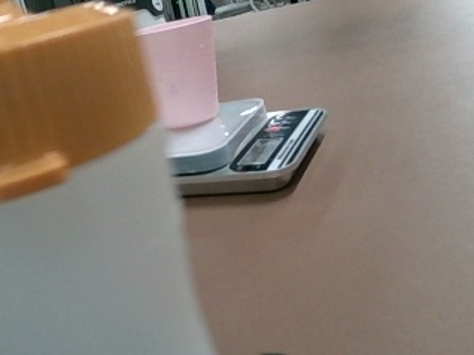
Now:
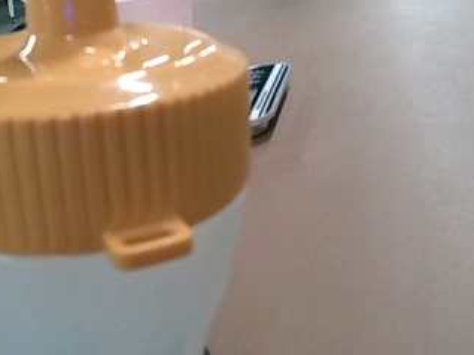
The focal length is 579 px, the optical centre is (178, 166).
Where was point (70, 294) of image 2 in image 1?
moved
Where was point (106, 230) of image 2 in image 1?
moved
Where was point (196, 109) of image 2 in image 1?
moved
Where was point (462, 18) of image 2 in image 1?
out of view
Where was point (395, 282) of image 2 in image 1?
out of view
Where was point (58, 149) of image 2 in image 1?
moved
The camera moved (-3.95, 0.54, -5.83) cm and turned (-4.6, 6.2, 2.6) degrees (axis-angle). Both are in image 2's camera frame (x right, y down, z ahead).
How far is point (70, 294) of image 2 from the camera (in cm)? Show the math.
Same point in image 1: it moved, so can't triangulate
Estimated depth ≈ 8.8 cm
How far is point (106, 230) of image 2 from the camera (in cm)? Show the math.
Same point in image 1: it moved, so can't triangulate
Estimated depth ≈ 8.3 cm
